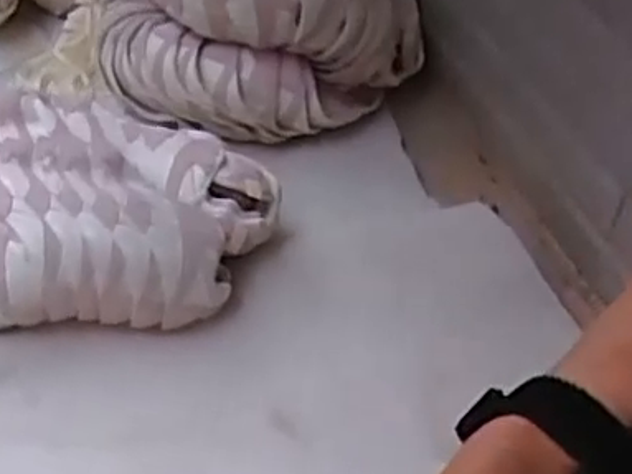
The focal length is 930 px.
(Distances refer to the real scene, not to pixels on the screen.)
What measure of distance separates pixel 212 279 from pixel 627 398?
0.678 meters

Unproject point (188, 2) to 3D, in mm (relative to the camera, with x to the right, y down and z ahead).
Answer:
(-163, -301, 1173)

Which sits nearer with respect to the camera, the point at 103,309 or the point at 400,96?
the point at 103,309

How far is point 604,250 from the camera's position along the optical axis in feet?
3.560

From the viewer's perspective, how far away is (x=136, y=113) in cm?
127.8

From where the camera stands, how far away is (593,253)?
1114 millimetres

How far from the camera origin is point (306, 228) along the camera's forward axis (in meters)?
1.120

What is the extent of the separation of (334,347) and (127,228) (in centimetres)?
26.7

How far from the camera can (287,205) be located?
3.710 ft

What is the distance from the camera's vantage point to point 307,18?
113.9 centimetres

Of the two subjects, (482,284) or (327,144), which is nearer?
(482,284)

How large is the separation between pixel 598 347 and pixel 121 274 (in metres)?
0.661

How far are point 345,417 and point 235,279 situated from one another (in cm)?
19.5

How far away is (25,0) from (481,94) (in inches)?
30.50

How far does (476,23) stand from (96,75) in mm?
542

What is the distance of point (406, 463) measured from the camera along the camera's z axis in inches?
36.04

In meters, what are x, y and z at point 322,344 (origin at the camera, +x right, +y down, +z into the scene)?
(0.006, 0.117, 1.025)

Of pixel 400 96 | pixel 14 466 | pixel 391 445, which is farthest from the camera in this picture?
pixel 400 96

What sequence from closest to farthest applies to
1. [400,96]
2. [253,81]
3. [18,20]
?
[253,81], [400,96], [18,20]

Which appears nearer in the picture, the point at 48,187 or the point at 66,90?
the point at 48,187

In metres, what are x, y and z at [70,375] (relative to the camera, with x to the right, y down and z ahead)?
(-0.248, 0.140, 0.916)

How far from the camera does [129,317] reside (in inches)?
37.30

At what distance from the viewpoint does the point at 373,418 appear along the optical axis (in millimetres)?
956
